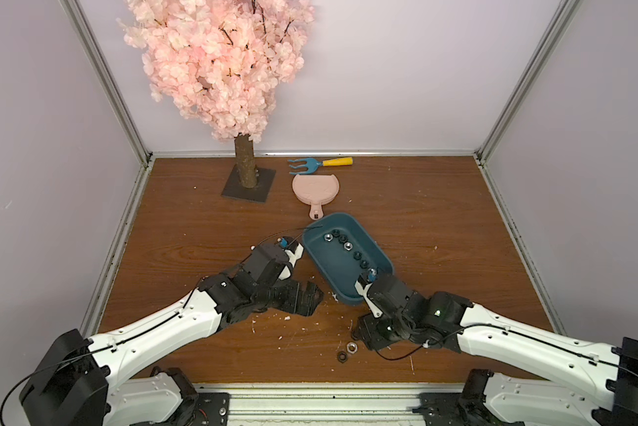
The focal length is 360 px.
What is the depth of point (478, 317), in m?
0.540
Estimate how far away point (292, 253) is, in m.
0.740
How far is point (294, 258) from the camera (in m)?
0.745
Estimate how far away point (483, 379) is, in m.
0.656
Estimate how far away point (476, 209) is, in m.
1.088
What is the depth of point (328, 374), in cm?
79.7
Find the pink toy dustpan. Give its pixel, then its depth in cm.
(315, 191), 113.3 cm
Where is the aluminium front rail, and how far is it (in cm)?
(253, 411), 76.5 cm
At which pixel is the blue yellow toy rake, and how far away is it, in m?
(309, 166), 1.192 m
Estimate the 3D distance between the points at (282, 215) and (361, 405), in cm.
51.7
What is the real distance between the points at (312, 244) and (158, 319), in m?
0.557
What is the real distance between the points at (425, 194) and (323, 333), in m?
0.546
